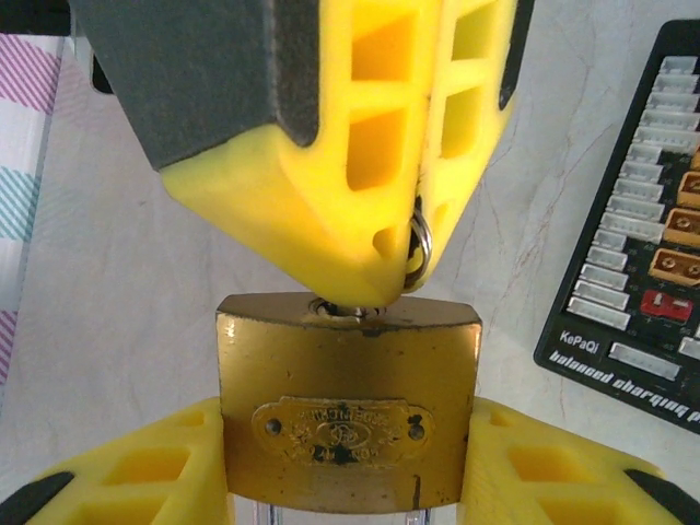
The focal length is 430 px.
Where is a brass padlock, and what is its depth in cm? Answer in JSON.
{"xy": [346, 405], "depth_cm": 7.2}
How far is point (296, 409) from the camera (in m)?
0.074
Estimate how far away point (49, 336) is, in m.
0.446
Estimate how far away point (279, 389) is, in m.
0.075
